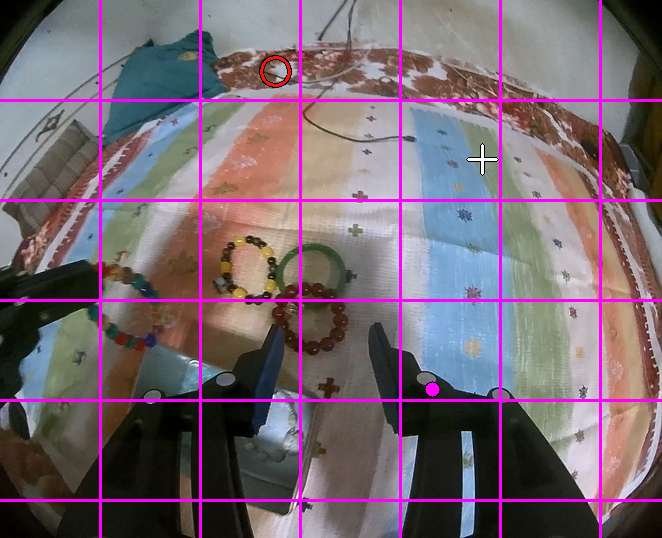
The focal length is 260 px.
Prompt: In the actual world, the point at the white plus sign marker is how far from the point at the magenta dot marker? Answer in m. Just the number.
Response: 0.458

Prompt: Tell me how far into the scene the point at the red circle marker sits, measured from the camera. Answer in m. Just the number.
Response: 0.572

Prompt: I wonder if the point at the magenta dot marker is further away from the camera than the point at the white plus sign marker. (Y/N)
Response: N.

